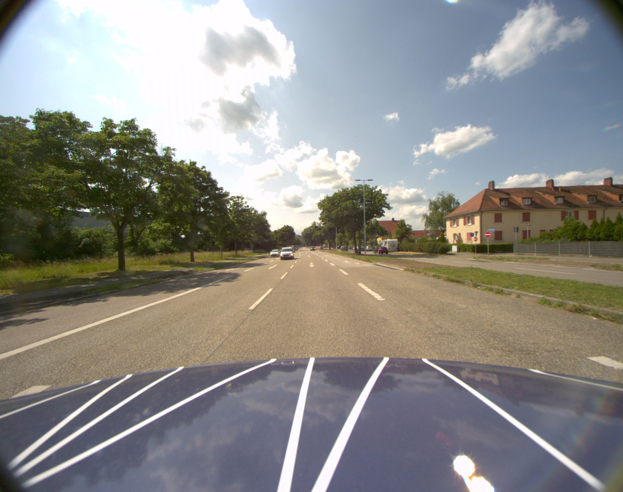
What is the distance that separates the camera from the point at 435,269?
1196 cm

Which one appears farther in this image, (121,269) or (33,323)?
(121,269)

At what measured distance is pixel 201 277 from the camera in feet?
48.6

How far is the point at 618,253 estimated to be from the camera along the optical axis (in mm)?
15993

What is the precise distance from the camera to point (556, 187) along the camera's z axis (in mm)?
36787

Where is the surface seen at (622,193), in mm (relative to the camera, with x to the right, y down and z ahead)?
(47508, -8398, 33502)

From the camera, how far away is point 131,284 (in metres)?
11.8

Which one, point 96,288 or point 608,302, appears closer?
point 608,302

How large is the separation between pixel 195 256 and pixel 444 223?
168ft

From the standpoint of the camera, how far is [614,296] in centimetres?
552

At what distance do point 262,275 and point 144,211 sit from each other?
11977 millimetres

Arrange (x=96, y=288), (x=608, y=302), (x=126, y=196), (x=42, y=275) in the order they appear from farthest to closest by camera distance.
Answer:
(x=42, y=275), (x=126, y=196), (x=96, y=288), (x=608, y=302)

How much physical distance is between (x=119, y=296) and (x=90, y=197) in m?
7.01

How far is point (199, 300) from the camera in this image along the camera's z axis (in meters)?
7.89

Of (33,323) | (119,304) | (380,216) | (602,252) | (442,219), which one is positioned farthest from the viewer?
(442,219)

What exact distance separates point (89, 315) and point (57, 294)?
5.60m

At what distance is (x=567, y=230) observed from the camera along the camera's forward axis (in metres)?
19.5

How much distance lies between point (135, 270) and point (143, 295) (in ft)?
38.1

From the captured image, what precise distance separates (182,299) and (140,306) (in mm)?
1267

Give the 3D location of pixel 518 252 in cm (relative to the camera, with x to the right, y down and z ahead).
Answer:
(2261, 48, 2402)

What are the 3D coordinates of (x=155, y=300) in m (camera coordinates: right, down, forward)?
(-5.89, 1.96, 8.19)

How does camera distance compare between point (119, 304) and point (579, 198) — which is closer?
point (119, 304)

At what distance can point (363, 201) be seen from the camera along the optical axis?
100 feet
